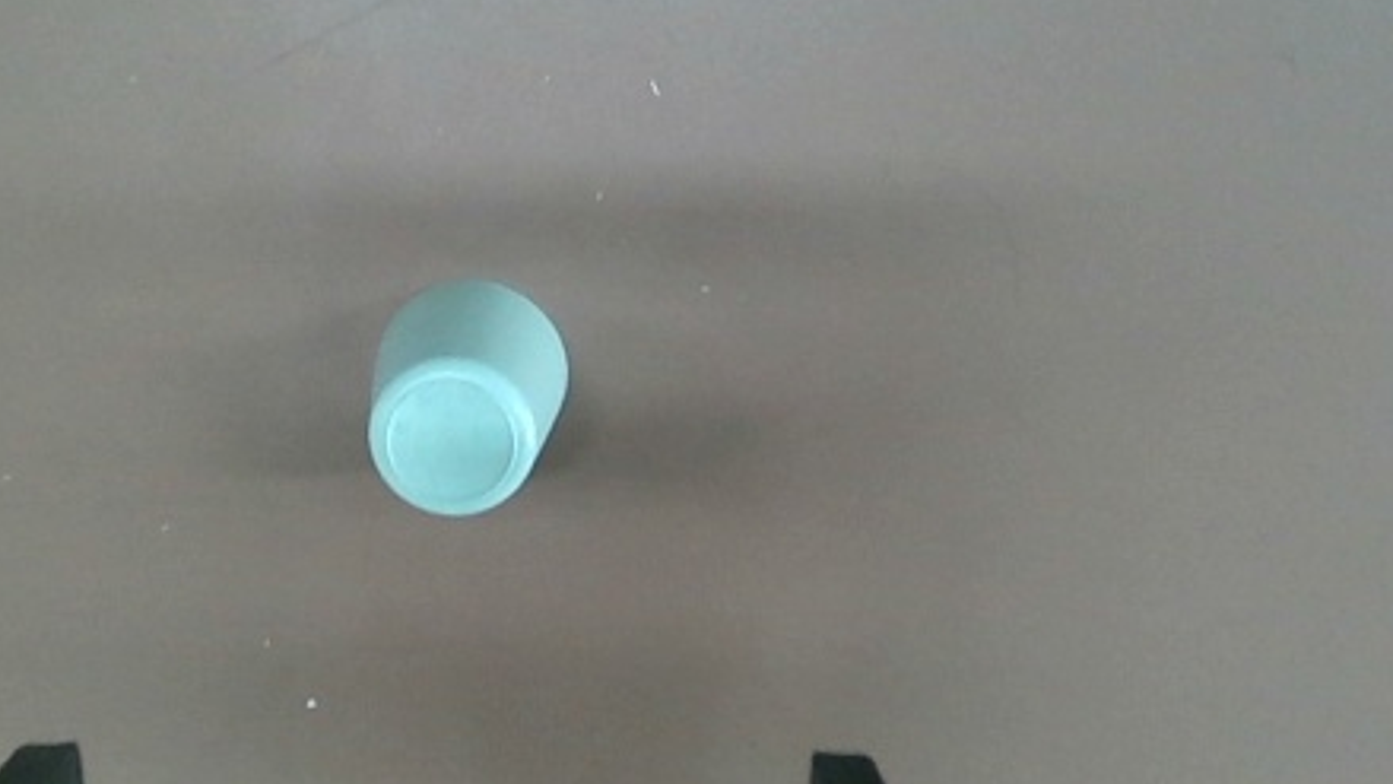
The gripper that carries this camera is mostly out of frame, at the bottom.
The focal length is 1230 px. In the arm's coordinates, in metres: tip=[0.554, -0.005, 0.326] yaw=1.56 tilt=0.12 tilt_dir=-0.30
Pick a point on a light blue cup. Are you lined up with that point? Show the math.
Light blue cup: pixel (474, 363)
Spot straight below the gripper: (532, 300)
Gap right in the picture: about -0.017 m
Gap up in the picture: about -0.006 m
Picture right, in the arm's axes = (cos(yaw), sin(yaw)) = (cos(1.56), sin(1.56)) = (0.011, 1.000)
Picture up, in the arm's axes = (-sin(yaw), cos(yaw)) = (-1.000, 0.011)
Move = gap right * picture right + gap up * picture up = -0.017 * (0.011, 1.000) + (-0.006) * (-1.000, 0.011) = (0.006, -0.017) m
New position = tip + move = (0.554, -0.005) + (0.006, -0.017) = (0.560, -0.022) m
Distance to move = sqrt(0.006^2 + (-0.017)^2) = 0.018 m
Lined up (within 0.02 m)? 0.018 < 0.02, so yes
